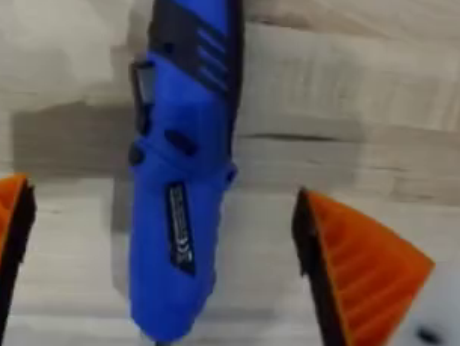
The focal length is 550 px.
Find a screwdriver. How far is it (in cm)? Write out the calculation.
Pixel: (181, 169)
Edges: (132, 150), (231, 153)
Size in pixels = √((231 - 132)² + (153 - 150)²) = 99 px
Actual size ≈ 5.0 cm
Depth = focal length × actual size / size in pixels = 550 × 5.0 / 99 = 27.8 cm
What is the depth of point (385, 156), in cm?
32.9
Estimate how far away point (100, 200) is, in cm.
31.2
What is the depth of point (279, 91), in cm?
30.9
